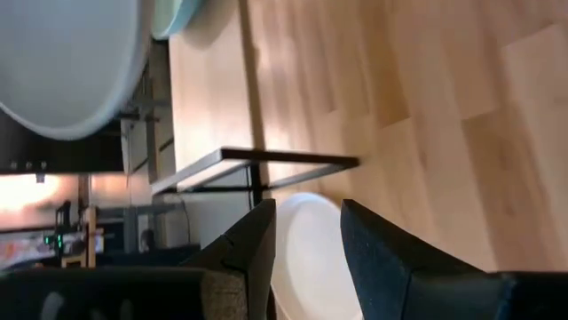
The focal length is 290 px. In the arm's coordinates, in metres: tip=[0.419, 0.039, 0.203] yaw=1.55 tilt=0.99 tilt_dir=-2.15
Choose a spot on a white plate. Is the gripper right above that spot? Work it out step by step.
White plate: pixel (312, 283)
Spot straight below the gripper: (499, 202)
Offset right in the image ≈ -0.226 m
Offset up in the image ≈ -0.115 m
Image right, in the arm's axes = (cos(yaw), sin(yaw)) = (cos(1.55), sin(1.55)) = (0.021, 1.000)
Image up, in the arm's axes = (-sin(yaw), cos(yaw)) = (-1.000, 0.021)
Move = offset right × image right + offset up × image up = -0.226 × (0.021, 1.000) + (-0.115) × (-1.000, 0.021) = (0.110, -0.228) m
Target = tip + move = (0.419, 0.039) + (0.110, -0.228) = (0.529, -0.189) m
Length of the move = √(0.110² + (-0.228)²) = 0.253 m
Lined up (within 0.02 m)? 0.253 ≥ 0.02, so no
